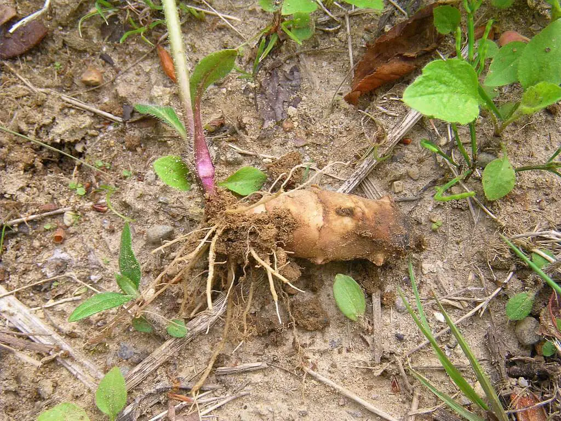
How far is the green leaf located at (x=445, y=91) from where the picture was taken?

8 in

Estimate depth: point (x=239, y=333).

10 in

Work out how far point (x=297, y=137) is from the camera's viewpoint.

11 in

